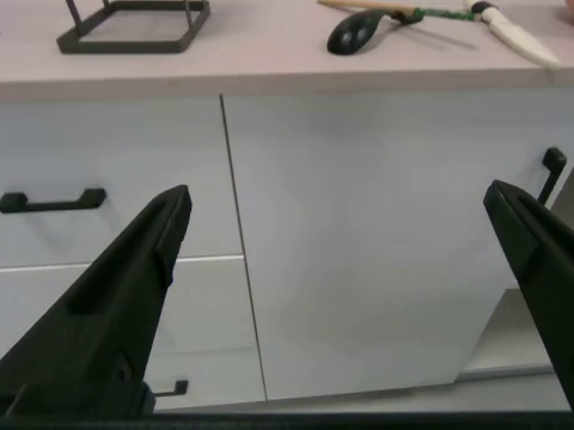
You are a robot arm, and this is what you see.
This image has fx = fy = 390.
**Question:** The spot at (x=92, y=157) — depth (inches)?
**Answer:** 16.1 in, roughly.

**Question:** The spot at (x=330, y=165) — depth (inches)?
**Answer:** 16.7 in, roughly.

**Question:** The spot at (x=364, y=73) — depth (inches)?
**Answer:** 13.7 in, roughly.

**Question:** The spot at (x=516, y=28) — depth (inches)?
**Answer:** 16.0 in, roughly.

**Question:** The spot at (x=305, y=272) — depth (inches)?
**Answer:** 21.3 in, roughly.

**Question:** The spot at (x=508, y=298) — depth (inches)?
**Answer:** 35.6 in, roughly.

